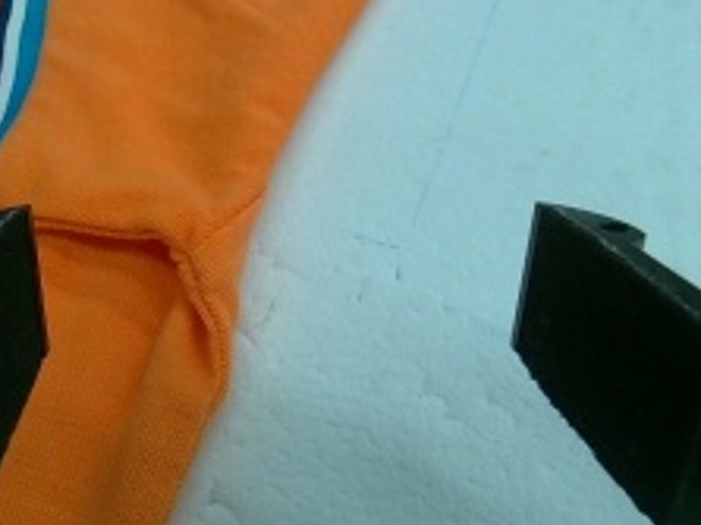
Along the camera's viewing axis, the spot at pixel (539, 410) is 6 inches out.
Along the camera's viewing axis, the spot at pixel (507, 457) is 5 inches out.
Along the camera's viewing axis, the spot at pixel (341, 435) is 5 inches out.
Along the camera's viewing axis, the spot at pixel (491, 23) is 9 inches out.
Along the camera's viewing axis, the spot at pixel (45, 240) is 6 inches out.
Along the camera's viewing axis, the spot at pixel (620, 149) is 7 inches out.
